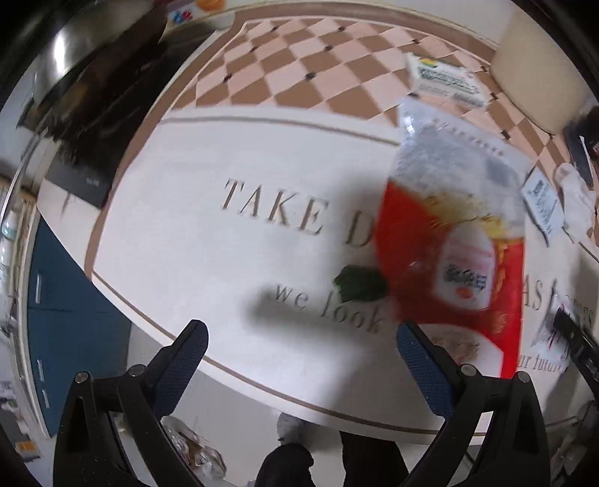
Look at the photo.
> Let me know the depth of the small dark green scrap. Use millimetres. Return JSON.
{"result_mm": 149}
> Ignore everything else; how wide is the small dark green scrap? Use millimetres. Return JSON.
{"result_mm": 24}
> How far does the small dark green scrap extend at its longest? Use millimetres. Return JSON.
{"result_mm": 36}
> The white printed table mat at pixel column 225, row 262 is how far from the camera? Use millimetres. Return JSON.
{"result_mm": 173}
